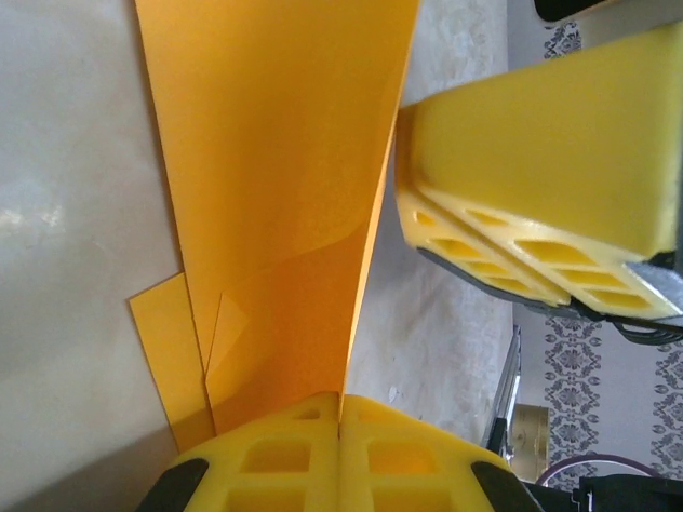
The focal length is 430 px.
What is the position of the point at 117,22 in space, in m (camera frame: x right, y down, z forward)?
(-0.035, -0.036, 0.065)

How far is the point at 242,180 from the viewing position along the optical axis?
79mm

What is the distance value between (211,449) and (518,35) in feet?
1.977

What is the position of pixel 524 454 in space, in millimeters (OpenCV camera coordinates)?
(220, 238, 507)

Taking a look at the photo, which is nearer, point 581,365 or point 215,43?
point 215,43

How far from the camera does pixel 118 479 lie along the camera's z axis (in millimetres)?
66

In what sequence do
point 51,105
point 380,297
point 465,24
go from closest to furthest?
point 51,105 → point 380,297 → point 465,24

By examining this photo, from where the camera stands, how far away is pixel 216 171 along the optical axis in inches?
3.02

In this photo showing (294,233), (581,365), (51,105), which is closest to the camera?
(51,105)

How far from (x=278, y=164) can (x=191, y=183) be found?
0.016m

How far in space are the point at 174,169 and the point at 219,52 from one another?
2.2 centimetres

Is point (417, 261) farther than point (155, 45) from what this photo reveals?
Yes

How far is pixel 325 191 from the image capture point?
0.080 m

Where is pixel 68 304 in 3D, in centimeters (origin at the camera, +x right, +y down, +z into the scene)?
(-3.9, 0.7, 5.9)

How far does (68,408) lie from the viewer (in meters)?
0.059

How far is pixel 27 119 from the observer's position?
54 mm

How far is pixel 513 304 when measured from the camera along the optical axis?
2.028 feet

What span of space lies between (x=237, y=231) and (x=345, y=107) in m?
0.030

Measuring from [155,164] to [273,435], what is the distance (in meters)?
0.050

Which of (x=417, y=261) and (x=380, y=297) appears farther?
(x=417, y=261)

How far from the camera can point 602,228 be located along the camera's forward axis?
0.200 feet

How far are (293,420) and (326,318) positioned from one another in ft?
0.069

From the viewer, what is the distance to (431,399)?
0.728 feet
